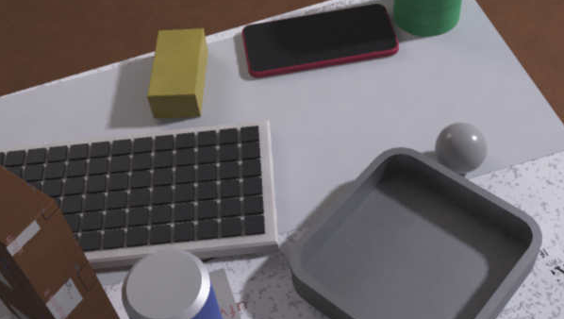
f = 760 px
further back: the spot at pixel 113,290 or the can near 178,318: the spot at pixel 113,290
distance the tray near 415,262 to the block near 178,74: 276 mm
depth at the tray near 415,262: 593 mm
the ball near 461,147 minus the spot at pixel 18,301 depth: 82 mm
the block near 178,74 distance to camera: 701 mm
